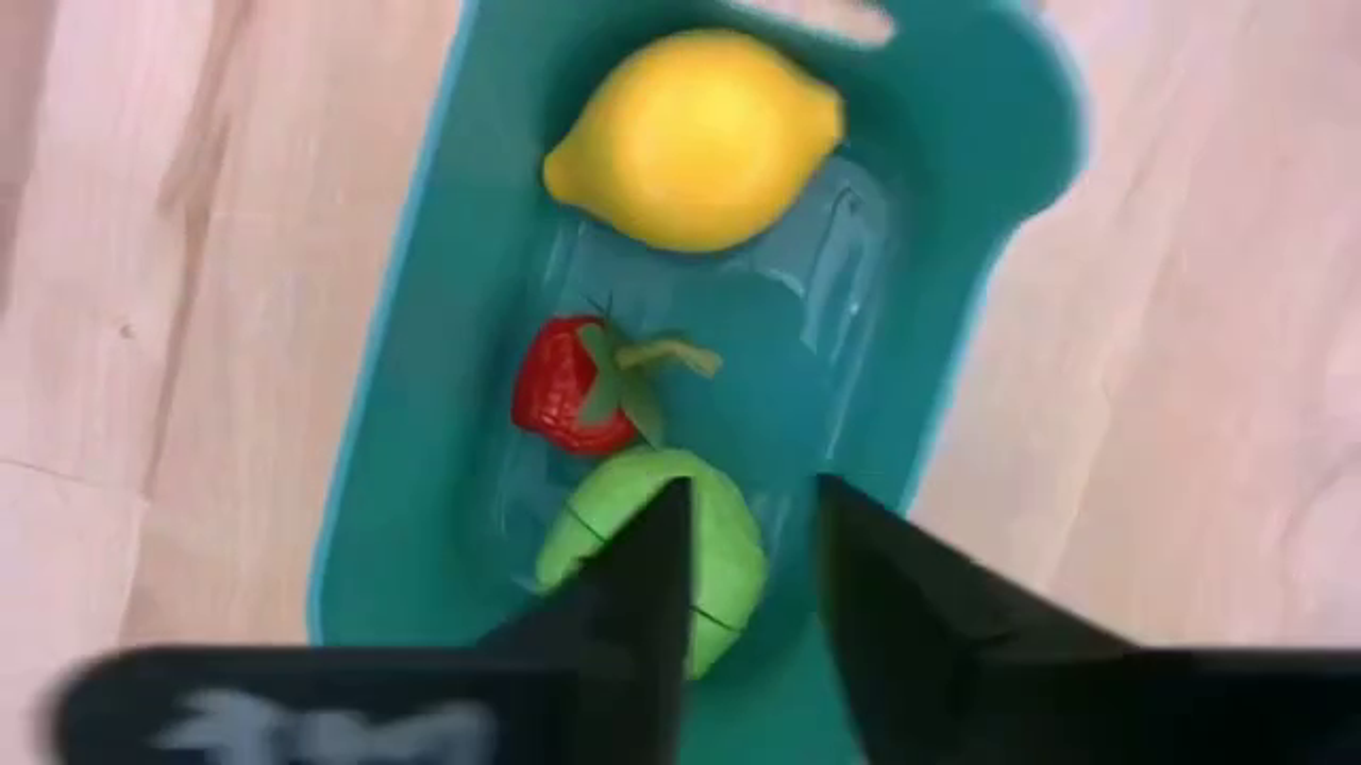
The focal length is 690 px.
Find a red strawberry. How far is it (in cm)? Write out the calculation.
Position in the image: (583, 404)
Edge pixels: (593, 454), (626, 344)
Span in pixels = sqrt((626 - 593)**2 + (454 - 344)**2) = 115 px
Real span ~ 2.6 cm
Distance = focal length * real span / span in pixels = 690 * 2.6 / 115 = 15.6 cm
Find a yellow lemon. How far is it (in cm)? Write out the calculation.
Position in the image: (702, 139)
Edge pixels: (628, 234), (769, 47)
Span in pixels = sqrt((769 - 628)**2 + (234 - 47)**2) = 234 px
Real span ~ 4.3 cm
Distance = focal length * real span / span in pixels = 690 * 4.3 / 234 = 12.7 cm
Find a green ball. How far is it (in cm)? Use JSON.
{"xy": [626, 481], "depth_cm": 13.7}
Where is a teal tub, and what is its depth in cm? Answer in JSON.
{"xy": [830, 309], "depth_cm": 16.9}
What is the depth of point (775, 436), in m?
0.170
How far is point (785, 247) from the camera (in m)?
0.168
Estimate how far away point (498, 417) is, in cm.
16.5
